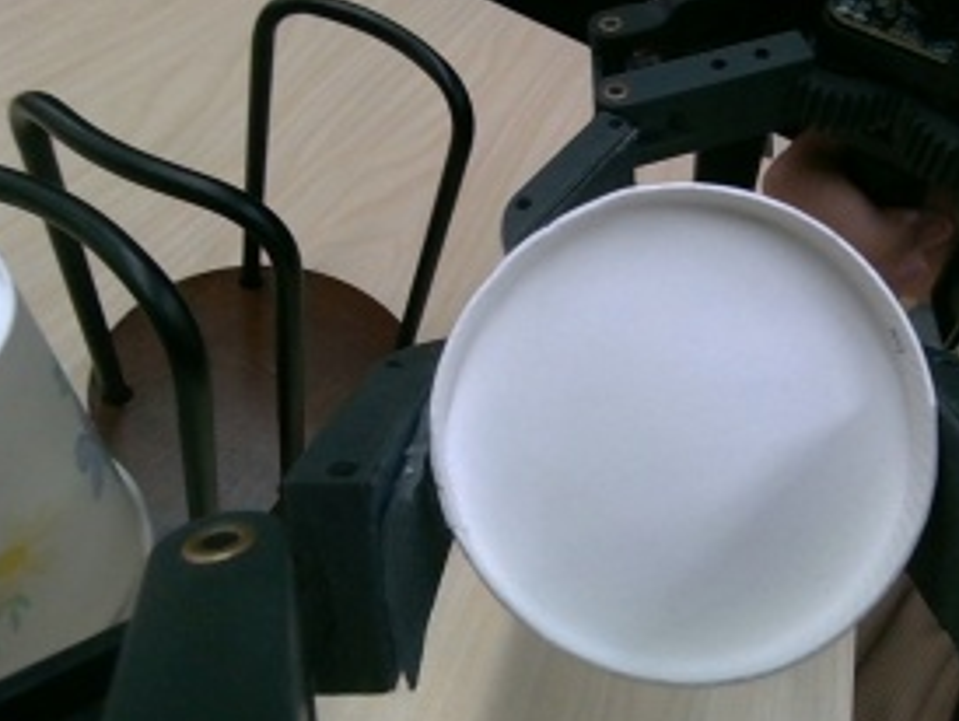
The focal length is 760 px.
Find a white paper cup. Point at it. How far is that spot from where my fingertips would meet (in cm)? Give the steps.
Where the fingertips would meet: at (661, 390), depth: about 11.2 cm
White paper cup: at (687, 407), depth: about 8.2 cm
Forward = object depth - fingertip depth = 8.2 - 11.2 = -3.0 cm
Right of the fingertips: about 0.0 cm
Down from the fingertips: about 0.0 cm
Total distance = sqrt(forward^2 + right^2 + down^2) = sqrt((-3.0)^2 + 0.0^2 + 0.0^2) = 3.0 cm
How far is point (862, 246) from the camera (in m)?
0.19
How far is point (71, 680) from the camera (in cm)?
6.2
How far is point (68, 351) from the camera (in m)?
0.26
